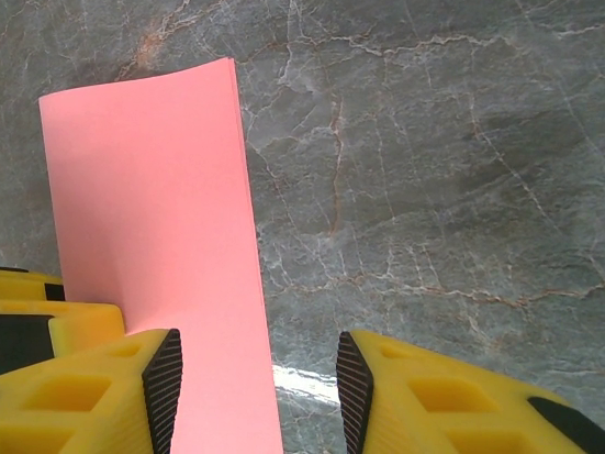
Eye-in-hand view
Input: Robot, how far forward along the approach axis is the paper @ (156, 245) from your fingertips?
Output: ~7.3 centimetres
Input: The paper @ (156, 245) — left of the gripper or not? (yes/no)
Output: yes
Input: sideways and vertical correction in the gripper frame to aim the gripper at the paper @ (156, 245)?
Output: left by 4.0 centimetres, down by 2.2 centimetres
